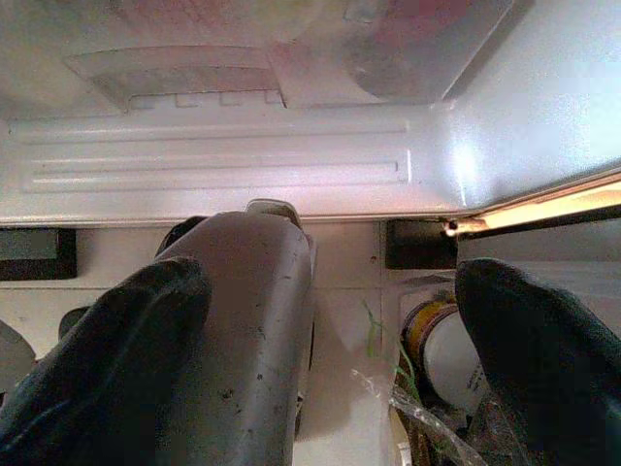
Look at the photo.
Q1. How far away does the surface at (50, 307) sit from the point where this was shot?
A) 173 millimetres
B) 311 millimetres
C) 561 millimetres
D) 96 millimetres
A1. C

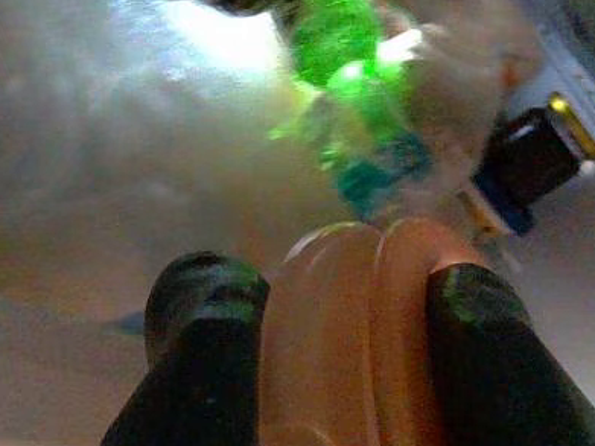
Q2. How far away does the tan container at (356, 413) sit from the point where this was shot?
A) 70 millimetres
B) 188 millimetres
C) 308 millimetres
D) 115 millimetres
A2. A

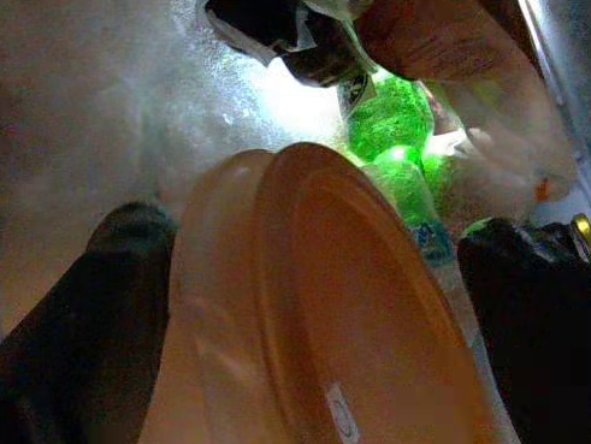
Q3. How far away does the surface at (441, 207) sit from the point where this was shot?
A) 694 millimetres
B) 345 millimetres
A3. B

